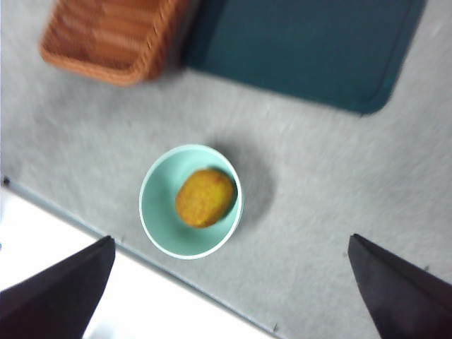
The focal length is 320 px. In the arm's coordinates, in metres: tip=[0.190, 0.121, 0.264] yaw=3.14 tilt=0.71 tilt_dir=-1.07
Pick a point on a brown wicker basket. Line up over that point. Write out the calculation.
Brown wicker basket: at (114, 42)
Going straight down, the gripper lands at: (315, 246)
Error right in the image ~ -0.268 m
Error up in the image ~ 0.288 m
Image right, in the arm's axes = (cos(yaw), sin(yaw)) = (cos(3.14), sin(3.14)) = (-1.000, 0.002)
Image up, in the arm's axes = (-sin(yaw), cos(yaw)) = (-0.002, -1.000)
Move = error right * image right + error up * image up = -0.268 * (-1.000, 0.002) + 0.288 * (-0.002, -1.000) = (0.267, -0.289) m
New position = tip + move = (0.190, 0.121) + (0.267, -0.289) = (0.457, -0.168) m
Distance to move = sqrt(0.267**2 + (-0.289)**2) = 0.393 m
Lined up before moving (within 0.02 m)? 0.393 >= 0.02, so no
